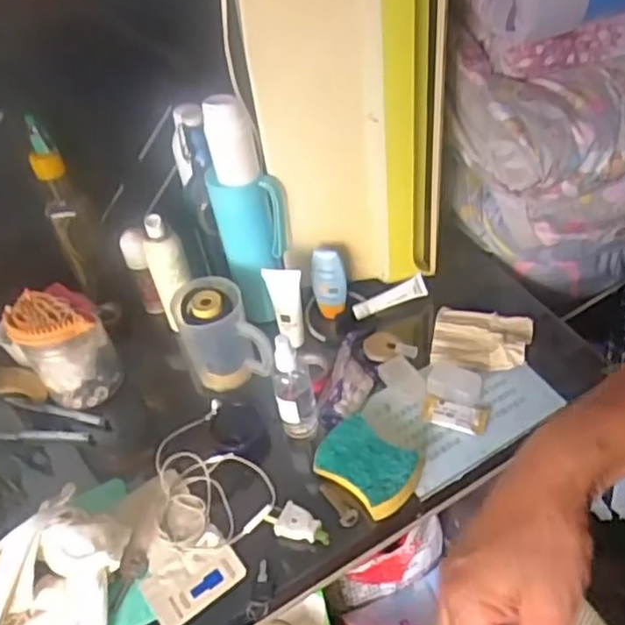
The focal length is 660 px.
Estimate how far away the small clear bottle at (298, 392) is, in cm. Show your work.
Edge pixels: (280, 333), (304, 439)
Real span ≈ 11.5 cm
Span in pixels = √((304 - 280)² + (439 - 333)²) = 109 px
Distance = focal length · real span / span in pixels = 660 · 11.5 / 109 = 69.6 cm
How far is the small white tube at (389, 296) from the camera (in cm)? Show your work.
Edge pixels: (352, 312), (425, 282)
Real span ≈ 10.2 cm
Span in pixels = √((425 - 352)² + (312 - 282)²) = 79 px
Distance = focal length · real span / span in pixels = 660 · 10.2 / 79 = 85.2 cm
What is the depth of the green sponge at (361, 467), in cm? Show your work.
Edge pixels: (330, 430), (411, 496)
Real span ≈ 11.0 cm
Span in pixels = √((411 - 330)² + (496 - 430)²) = 104 px
Distance = focal length · real span / span in pixels = 660 · 11.0 / 104 = 69.8 cm
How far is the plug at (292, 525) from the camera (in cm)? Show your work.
Edge pixels: (270, 512), (327, 545)
Real span ≈ 6.6 cm
Span in pixels = √((327 - 270)² + (545 - 512)²) = 66 px
Distance = focal length · real span / span in pixels = 660 · 6.6 / 66 = 66.0 cm
